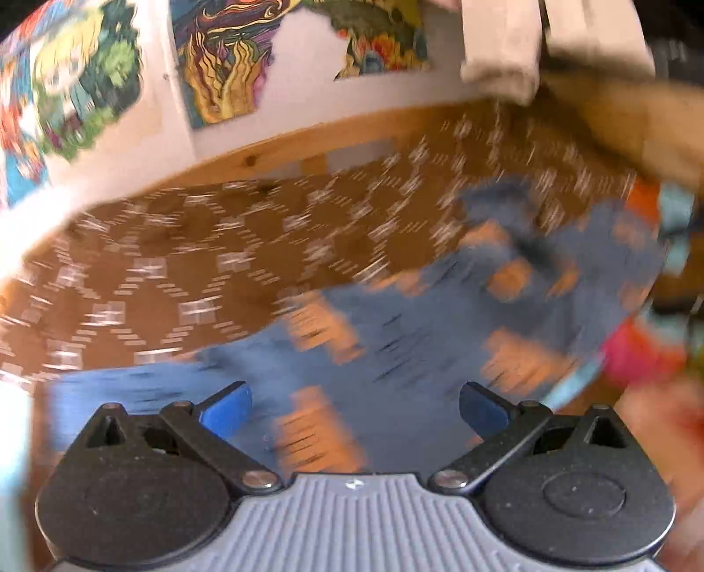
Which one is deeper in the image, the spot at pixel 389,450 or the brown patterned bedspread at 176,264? the brown patterned bedspread at 176,264
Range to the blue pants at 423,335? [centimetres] approx. 29.5 cm
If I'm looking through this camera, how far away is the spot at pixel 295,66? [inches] approx. 19.8 in
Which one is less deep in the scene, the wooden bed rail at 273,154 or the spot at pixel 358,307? the spot at pixel 358,307
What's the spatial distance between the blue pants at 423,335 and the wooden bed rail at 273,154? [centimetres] approx. 41.8 cm
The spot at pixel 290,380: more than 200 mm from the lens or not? yes
